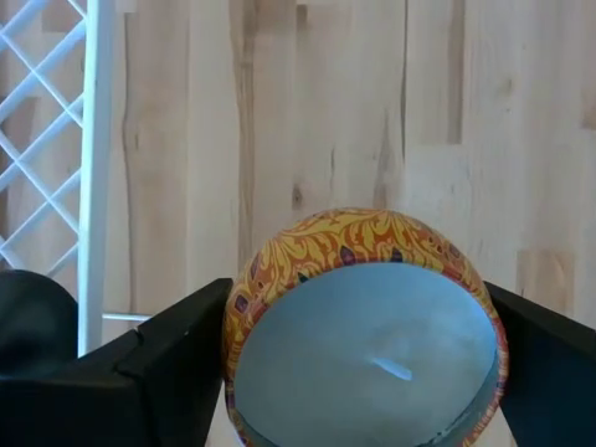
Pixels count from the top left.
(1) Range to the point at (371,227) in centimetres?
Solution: 8.2 cm
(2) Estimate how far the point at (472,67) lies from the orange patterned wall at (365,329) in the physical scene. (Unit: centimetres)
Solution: 30.3 cm
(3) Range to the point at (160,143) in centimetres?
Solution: 35.3 cm
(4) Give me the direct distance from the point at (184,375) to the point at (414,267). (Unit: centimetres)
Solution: 4.9 cm
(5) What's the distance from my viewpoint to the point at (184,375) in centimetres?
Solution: 7.5 cm
